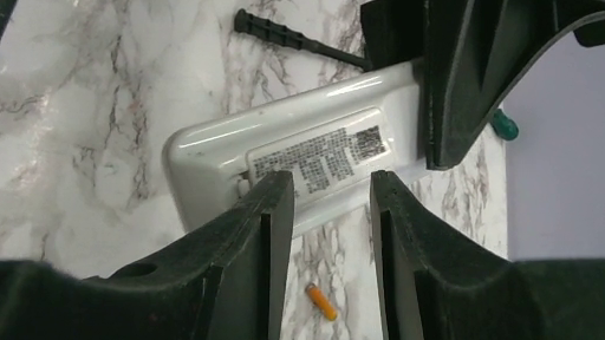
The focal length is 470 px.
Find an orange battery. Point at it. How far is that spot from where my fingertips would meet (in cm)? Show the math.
Where the fingertips would meet: pixel (331, 182), depth ≈ 14.9 cm
Orange battery: pixel (319, 300), depth ≈ 43.5 cm
Ahead = object depth - fingertip depth = 43.5 - 14.9 = 28.6 cm
Right of the fingertips ≈ -2.3 cm
Down from the fingertips ≈ 15.0 cm
Straight-line distance = √(ahead² + right² + down²) = √(28.6² + (-2.3)² + 15.0²) = 32.4 cm
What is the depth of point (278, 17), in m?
0.474
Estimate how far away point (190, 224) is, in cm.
14.7
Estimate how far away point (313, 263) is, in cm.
44.7
